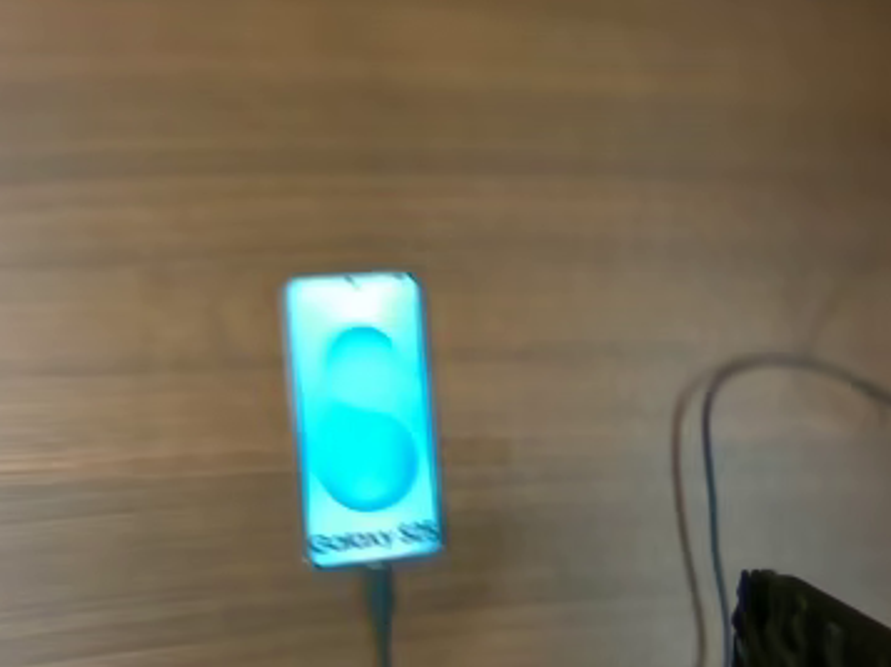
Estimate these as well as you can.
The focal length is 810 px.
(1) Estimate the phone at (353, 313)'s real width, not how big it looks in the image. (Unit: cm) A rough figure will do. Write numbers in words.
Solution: seven centimetres
